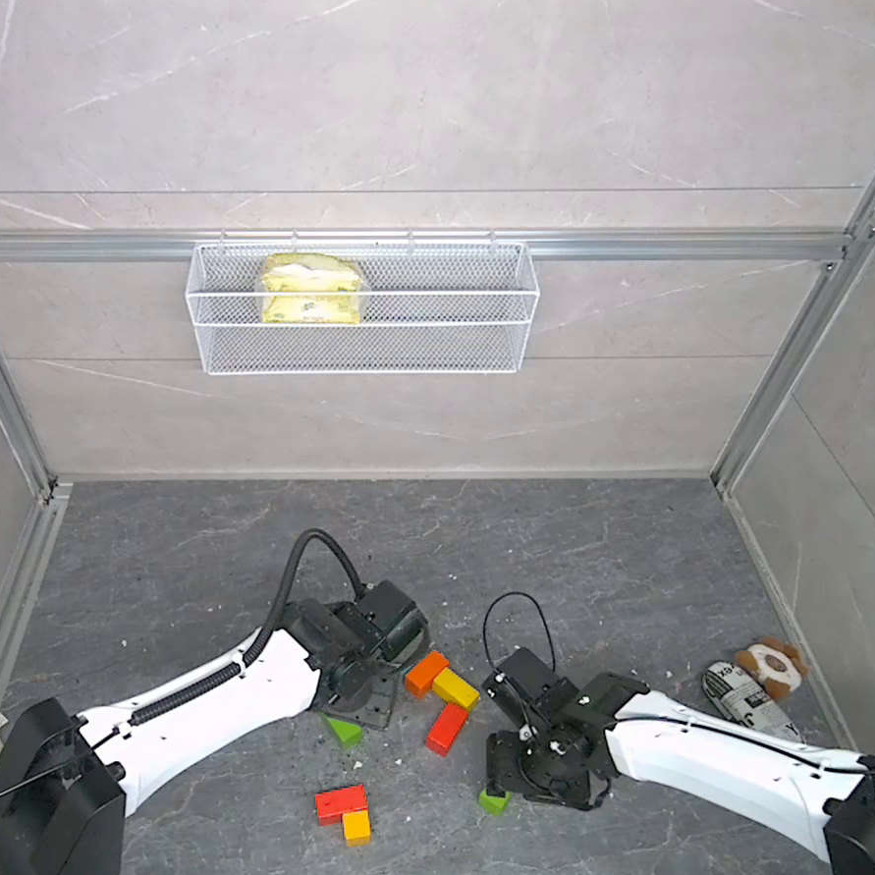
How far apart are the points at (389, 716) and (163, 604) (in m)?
0.465
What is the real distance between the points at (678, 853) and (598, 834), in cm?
9.3
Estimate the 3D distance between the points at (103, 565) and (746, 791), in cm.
91.6
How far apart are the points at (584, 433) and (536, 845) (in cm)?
67.0
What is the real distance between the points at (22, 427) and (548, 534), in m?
0.870
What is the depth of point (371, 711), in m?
0.746
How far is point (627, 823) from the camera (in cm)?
86.9
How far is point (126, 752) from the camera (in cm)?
46.2
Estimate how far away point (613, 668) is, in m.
1.000
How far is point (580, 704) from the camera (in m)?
0.638
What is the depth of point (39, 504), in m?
1.269
